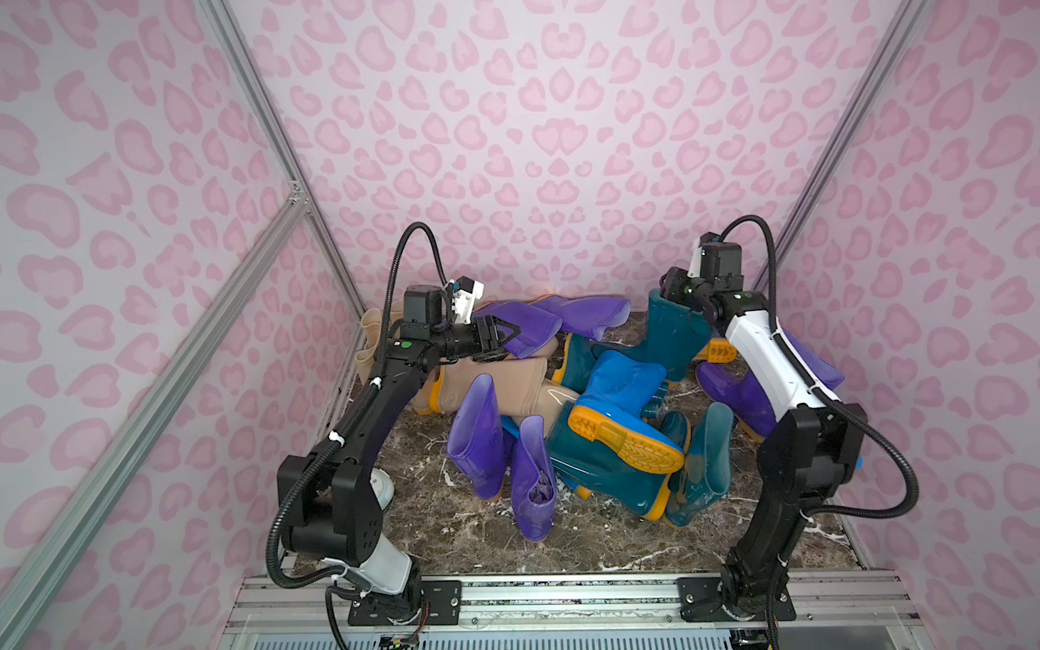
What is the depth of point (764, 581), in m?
0.642
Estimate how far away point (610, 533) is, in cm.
83.1
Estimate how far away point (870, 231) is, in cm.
83.6
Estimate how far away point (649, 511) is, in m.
0.805
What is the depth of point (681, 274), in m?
0.796
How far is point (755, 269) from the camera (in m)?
1.158
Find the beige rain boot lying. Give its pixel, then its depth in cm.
(523, 388), 94.4 cm
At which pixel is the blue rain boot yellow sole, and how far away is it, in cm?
(615, 385), 92.4 cm
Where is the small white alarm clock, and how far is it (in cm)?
(381, 483), 86.9 cm
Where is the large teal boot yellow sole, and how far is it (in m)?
(641, 488), 0.817 m
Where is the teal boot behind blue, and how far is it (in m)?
(578, 356), 1.043 m
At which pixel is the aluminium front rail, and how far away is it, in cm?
(837, 608), 74.3 cm
